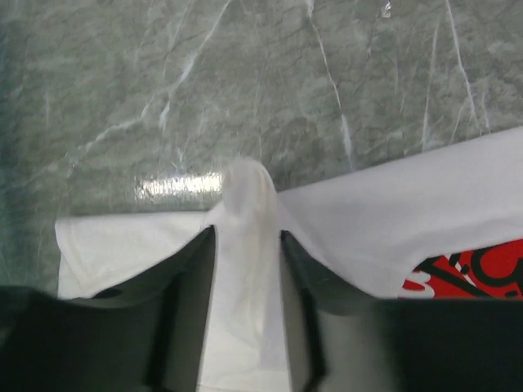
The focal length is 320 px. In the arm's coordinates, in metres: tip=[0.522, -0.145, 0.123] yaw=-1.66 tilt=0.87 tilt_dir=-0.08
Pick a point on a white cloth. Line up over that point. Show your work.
White cloth: pixel (371, 224)
Where the gripper would land: (254, 221)
Offset right in the picture ~ 0.089 m
Offset up in the picture ~ -0.002 m
Picture right, in the arm's axes = (cos(yaw), sin(yaw)) = (cos(-1.66), sin(-1.66)) = (-0.089, -0.996)
Picture up, in the arm's axes = (-sin(yaw), cos(yaw)) = (0.996, -0.089)
Move = offset right * picture right + offset up * picture up = 0.089 * (-0.089, -0.996) + (-0.002) * (0.996, -0.089) = (-0.010, -0.088) m
Target = tip + move = (0.522, -0.145) + (-0.010, -0.088) = (0.512, -0.233) m
Length of the move = sqrt((-0.010)**2 + (-0.088)**2) = 0.089 m
Lined up already (within 0.02 m)? 0.089 >= 0.02, so no
